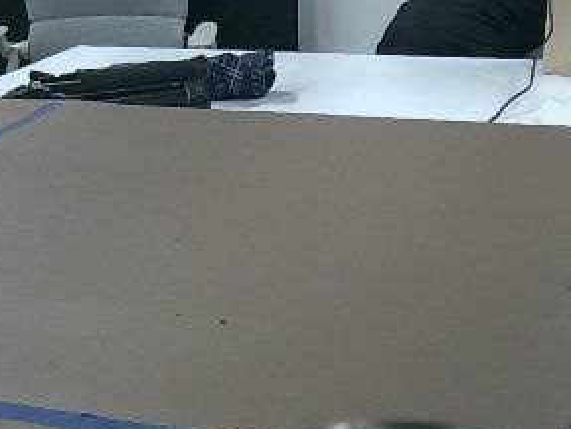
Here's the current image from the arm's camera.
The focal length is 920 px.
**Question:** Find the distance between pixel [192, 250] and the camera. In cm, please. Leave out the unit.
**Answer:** 45.7

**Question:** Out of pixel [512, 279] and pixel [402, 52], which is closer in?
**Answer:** pixel [512, 279]

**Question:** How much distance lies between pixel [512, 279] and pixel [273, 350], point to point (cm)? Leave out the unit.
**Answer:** 12.1

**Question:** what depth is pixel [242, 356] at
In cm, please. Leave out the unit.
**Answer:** 35.7

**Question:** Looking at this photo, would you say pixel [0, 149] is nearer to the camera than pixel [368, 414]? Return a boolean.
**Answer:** false

